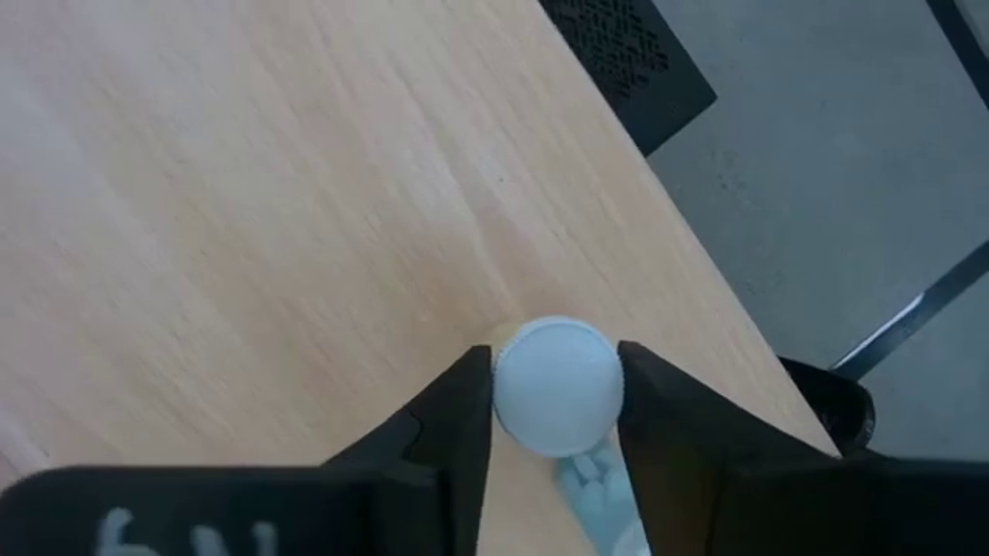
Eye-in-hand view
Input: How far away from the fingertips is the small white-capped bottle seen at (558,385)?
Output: About 17 millimeters
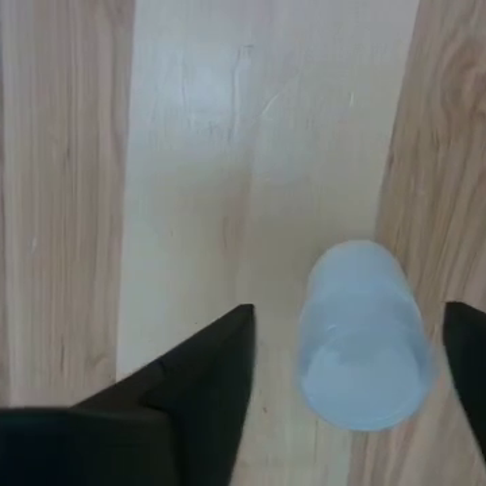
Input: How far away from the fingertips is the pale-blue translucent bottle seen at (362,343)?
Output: About 17 millimeters
